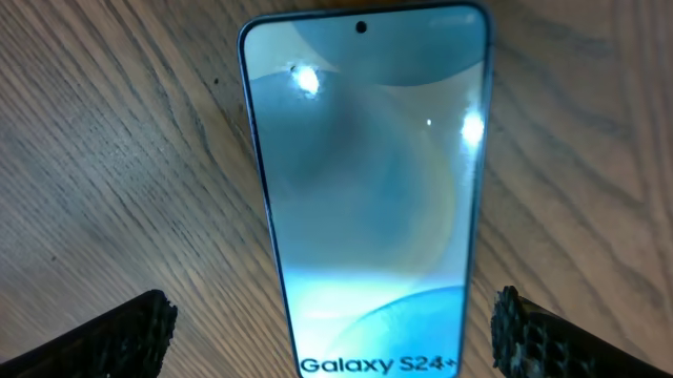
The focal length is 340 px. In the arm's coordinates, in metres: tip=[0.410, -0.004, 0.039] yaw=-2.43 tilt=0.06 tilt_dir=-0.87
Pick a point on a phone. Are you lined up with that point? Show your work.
Phone: pixel (367, 189)
Going straight down, the gripper lands at: (335, 244)
Gap right in the picture ≈ 0.010 m
Gap up in the picture ≈ 0.023 m
Picture right, in the arm's axes = (cos(yaw), sin(yaw)) = (cos(-2.43), sin(-2.43)) = (-0.757, -0.653)
Picture up, in the arm's axes = (-sin(yaw), cos(yaw)) = (0.653, -0.757)
Move = gap right × picture right + gap up × picture up = 0.010 × (-0.757, -0.653) + 0.023 × (0.653, -0.757) = (0.007, -0.024) m
New position = tip + move = (0.410, -0.004) + (0.007, -0.024) = (0.417, -0.028) m
Length of the move = √(0.007² + (-0.024)²) = 0.025 m
Lined up (within 0.02 m)? 0.025 ≥ 0.02, so no
